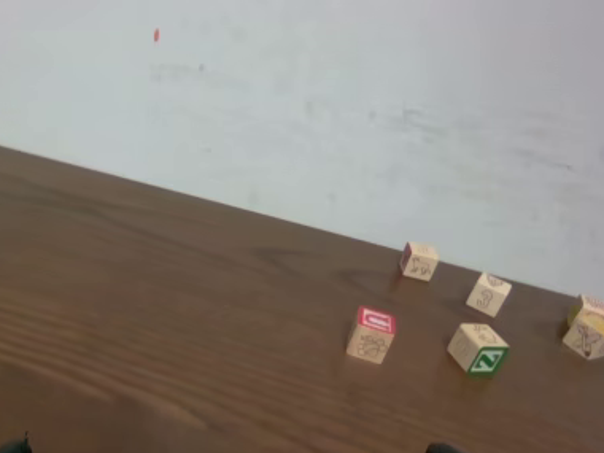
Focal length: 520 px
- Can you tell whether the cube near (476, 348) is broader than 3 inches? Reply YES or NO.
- NO.
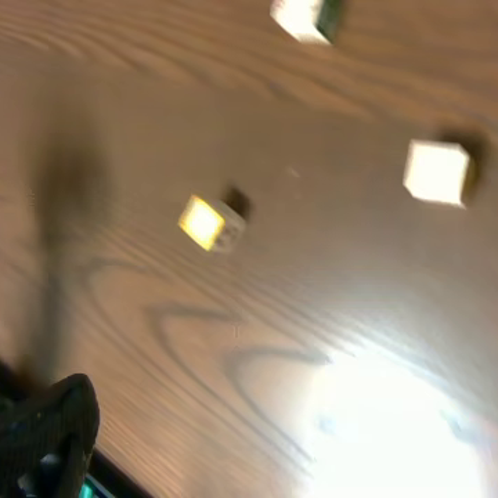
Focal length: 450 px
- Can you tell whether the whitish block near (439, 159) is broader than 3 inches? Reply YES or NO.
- NO.
